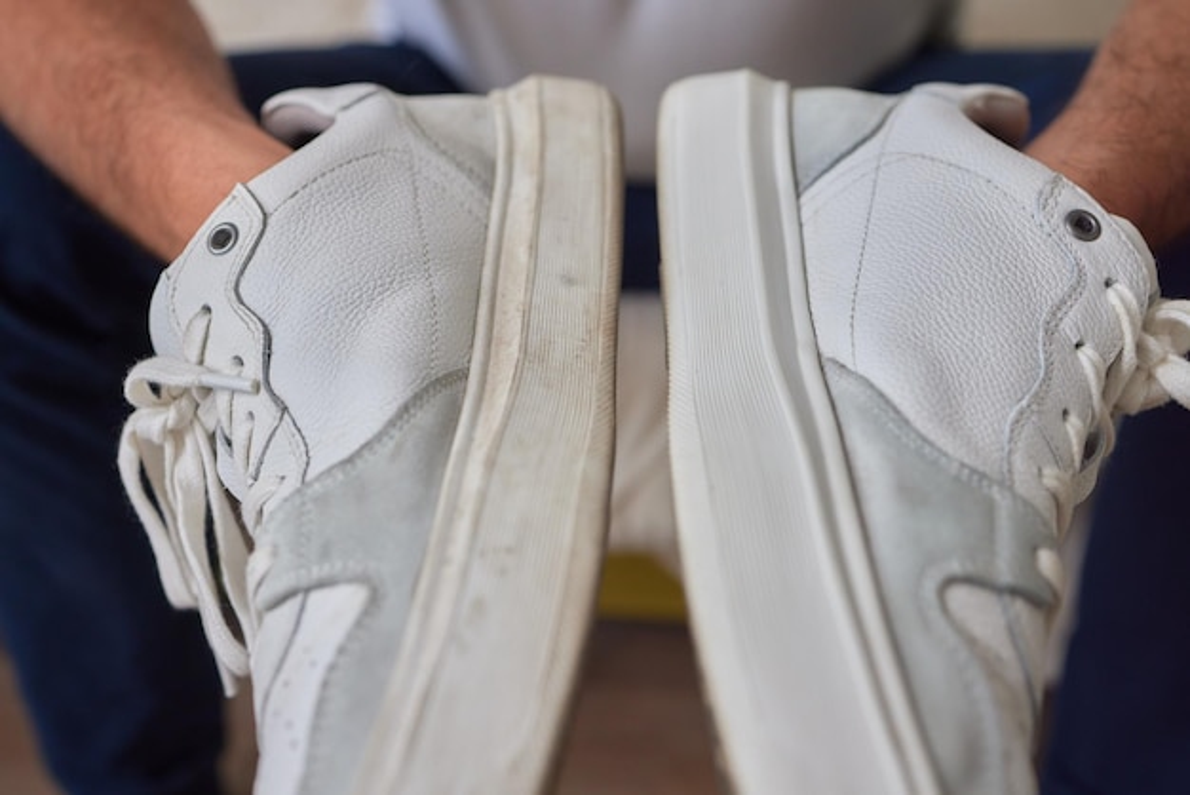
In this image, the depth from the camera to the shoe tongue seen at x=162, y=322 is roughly 56.0 cm.
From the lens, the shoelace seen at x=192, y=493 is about 55.4 cm away.
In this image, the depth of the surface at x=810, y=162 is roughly 58.1 cm.
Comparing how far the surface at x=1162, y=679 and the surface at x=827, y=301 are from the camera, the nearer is the surface at x=827, y=301.
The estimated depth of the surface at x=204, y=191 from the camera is 58.2 cm.
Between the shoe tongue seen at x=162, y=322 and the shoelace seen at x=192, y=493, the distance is 5.3 cm.
